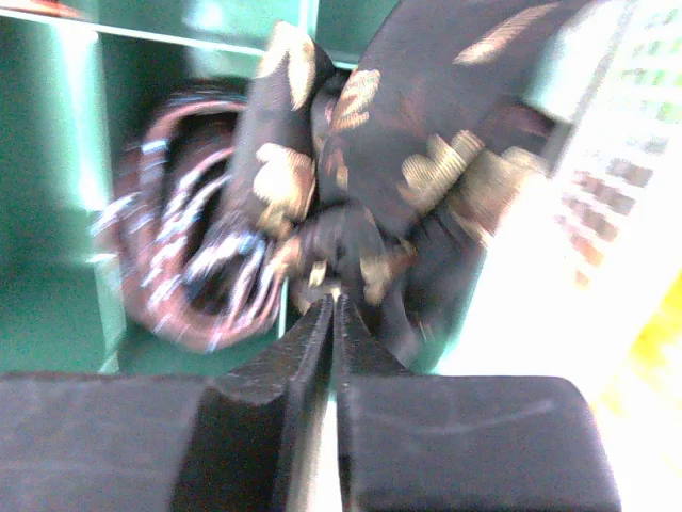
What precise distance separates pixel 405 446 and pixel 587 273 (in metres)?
0.151

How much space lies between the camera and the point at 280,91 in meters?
0.106

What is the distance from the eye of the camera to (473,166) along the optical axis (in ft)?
0.386

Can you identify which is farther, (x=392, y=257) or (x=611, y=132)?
(x=611, y=132)

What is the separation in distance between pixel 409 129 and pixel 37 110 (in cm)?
15.8

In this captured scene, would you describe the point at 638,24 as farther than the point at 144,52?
Yes

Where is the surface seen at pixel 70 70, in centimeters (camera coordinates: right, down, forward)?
(-11.1, -7.3, 16.5)

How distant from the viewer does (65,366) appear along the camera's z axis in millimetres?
147

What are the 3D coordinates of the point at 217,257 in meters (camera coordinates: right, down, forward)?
(-0.040, 0.001, 0.126)

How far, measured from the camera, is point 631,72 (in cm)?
16.4

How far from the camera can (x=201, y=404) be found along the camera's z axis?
40 mm

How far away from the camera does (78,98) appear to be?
17.0 centimetres

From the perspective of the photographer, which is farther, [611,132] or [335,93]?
[611,132]

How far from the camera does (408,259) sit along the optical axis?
0.471 feet

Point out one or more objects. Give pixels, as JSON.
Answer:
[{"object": "coiled dark-red striped tie", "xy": [181, 266]}]

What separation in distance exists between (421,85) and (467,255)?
0.056 meters

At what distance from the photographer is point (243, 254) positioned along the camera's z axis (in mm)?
128

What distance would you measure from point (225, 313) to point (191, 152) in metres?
0.056
